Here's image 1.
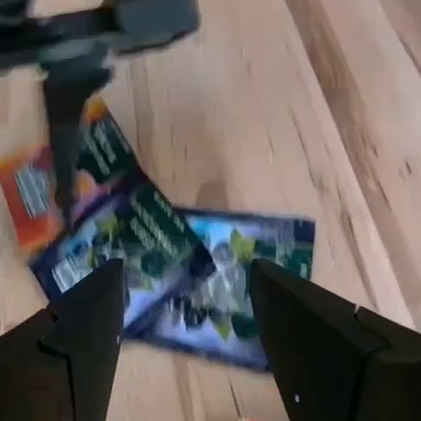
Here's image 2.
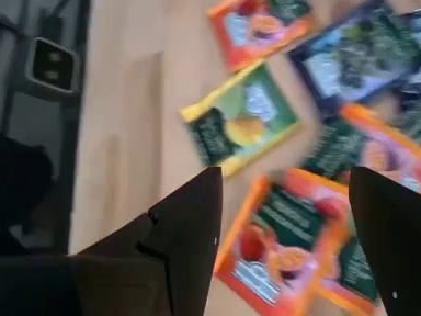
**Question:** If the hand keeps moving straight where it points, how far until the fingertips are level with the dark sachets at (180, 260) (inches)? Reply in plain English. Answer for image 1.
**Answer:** Something like 2.2 in.

